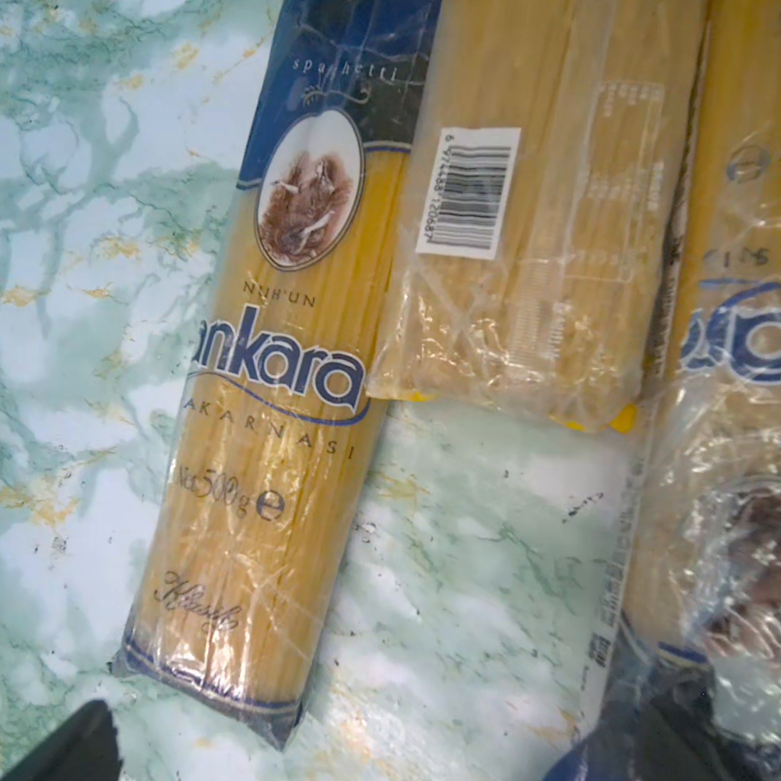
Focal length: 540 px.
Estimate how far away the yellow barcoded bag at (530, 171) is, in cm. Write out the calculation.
True size ≈ 7.7 cm
Edge pixels: (413, 152), (673, 195)
Apparent size = √((673 − 413)² + (195 − 152)²) = 264 px
Distance = focal length × true size ÷ apparent size = 540 × 7.7 ÷ 264 = 15.8 cm
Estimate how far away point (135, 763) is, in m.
0.221
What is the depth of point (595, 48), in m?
0.154
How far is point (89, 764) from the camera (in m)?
0.086
